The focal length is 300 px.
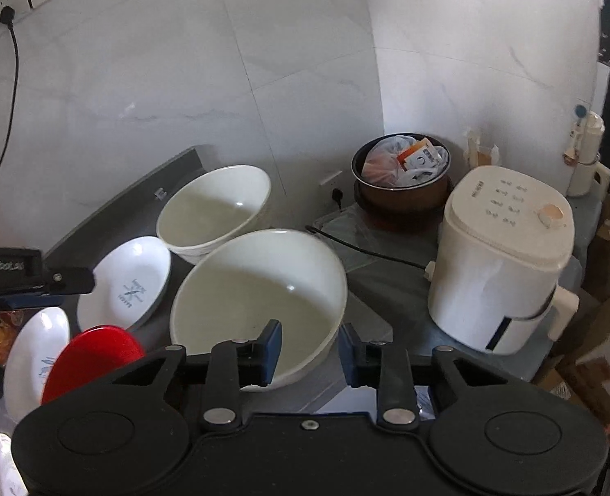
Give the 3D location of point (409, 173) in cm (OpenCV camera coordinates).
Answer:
(20.8, -15.1, 57.3)

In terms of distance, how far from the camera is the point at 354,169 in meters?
0.69

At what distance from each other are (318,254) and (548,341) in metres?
0.51

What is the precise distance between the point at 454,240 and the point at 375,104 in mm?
626

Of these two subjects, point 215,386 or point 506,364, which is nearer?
point 215,386

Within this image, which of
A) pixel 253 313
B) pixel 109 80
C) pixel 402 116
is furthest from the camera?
pixel 402 116

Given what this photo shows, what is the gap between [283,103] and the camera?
65.6 cm

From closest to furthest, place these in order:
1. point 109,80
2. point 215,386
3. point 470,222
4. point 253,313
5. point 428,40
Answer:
point 215,386, point 253,313, point 470,222, point 109,80, point 428,40

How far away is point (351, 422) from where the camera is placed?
0.05 m

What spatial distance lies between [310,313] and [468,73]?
660mm

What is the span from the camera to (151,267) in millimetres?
405

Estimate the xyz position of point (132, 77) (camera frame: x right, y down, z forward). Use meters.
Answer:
(-0.317, -0.314, 0.427)

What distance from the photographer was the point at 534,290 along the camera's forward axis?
31.7 centimetres

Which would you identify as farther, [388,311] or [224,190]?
[388,311]

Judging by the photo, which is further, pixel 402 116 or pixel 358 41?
pixel 402 116

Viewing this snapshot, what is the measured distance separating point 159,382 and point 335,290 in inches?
7.45

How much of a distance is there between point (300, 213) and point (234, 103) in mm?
383

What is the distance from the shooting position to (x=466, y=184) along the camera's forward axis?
40.4cm

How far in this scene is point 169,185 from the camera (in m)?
0.57

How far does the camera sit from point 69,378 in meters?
0.23

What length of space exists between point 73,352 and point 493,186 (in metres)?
0.59

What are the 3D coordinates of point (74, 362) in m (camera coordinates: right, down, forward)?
(-0.253, 0.123, 0.243)

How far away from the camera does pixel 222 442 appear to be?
0.05 m
